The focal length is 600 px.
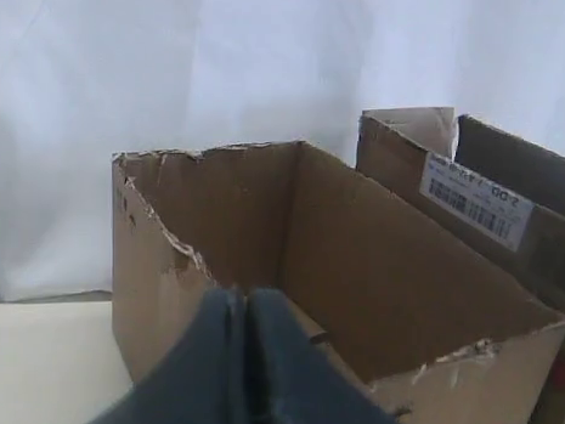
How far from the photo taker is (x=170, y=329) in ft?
1.492

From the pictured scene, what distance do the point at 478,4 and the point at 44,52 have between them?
48.4 centimetres

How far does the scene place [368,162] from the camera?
1.906 ft

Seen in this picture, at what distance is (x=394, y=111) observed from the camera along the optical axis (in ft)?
1.976

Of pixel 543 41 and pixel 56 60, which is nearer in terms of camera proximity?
pixel 56 60

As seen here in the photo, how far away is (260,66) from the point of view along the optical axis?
0.642m

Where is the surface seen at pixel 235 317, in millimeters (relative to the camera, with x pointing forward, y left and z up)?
(102, 8, -18)

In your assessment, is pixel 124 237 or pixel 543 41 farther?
pixel 543 41

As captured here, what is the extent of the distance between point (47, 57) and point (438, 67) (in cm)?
44.4

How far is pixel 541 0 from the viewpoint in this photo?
739mm

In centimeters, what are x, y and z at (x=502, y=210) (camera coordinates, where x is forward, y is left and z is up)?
(45.5, -16.2, 0.1)

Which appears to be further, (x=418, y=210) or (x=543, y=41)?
(x=543, y=41)

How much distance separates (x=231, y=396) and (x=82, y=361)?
558 mm

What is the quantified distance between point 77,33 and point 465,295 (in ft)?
1.363

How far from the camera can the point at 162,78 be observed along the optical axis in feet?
1.986

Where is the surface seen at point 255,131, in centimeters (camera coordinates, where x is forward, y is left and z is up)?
(67.8, 3.0, 9.1)

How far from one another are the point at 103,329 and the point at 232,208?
19.0cm

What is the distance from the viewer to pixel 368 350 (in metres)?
0.597

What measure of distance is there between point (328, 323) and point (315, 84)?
26.6cm

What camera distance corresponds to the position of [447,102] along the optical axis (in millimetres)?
761

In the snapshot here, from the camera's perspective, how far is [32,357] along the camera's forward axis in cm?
58.1
